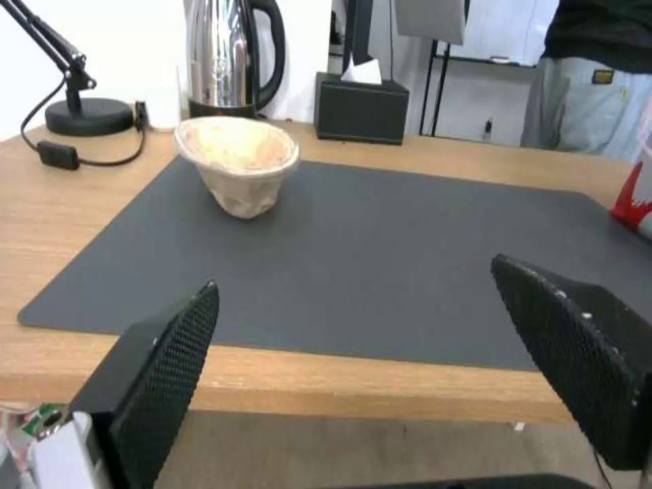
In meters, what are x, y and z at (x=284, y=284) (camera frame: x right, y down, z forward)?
(-0.040, 0.027, 0.328)

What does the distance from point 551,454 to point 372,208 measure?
118.1 centimetres

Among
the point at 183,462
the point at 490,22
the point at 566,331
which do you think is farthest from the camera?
the point at 490,22

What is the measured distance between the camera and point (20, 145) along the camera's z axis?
0.533 m

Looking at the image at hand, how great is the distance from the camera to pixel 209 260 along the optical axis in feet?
1.131

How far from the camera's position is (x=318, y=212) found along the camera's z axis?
45.5cm

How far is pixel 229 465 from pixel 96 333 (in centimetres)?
89.3

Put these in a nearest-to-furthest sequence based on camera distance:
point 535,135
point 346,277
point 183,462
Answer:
1. point 346,277
2. point 183,462
3. point 535,135

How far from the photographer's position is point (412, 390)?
0.812 ft

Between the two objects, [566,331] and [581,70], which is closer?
[566,331]

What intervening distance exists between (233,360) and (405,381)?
0.436 ft

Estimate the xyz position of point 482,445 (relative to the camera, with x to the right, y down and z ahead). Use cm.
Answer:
(56.6, 52.9, 116.9)

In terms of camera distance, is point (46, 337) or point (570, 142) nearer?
point (46, 337)

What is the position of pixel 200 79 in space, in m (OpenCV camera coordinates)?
(-0.246, -0.252, 0.655)

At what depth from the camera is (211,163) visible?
0.355 meters

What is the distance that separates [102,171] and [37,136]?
0.647 ft

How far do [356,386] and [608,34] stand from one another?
1224 millimetres

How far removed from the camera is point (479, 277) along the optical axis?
1.215ft

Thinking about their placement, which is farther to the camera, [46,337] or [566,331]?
[46,337]

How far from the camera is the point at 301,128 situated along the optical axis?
2.530ft

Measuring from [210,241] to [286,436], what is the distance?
0.882m

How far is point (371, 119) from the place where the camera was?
725 mm

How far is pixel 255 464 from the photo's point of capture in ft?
3.364
